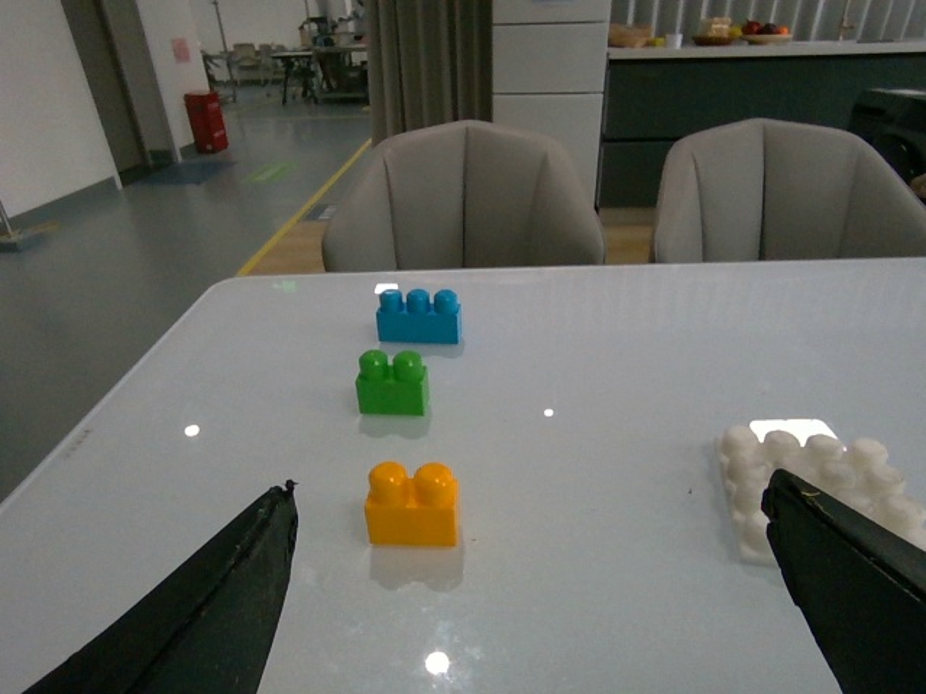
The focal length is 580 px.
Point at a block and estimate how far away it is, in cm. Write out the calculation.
Location: (410, 512)
Endpoints: (365, 503), (457, 503)
Size in the image = 457 - 365 = 92 px
True size ≈ 6.5 cm
Distance from the camera = focal length * true size / size in the image = 580 * 6.5 / 92 = 41.0 cm
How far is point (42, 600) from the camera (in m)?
0.396
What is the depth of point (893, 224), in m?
0.941
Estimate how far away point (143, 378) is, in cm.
64.5
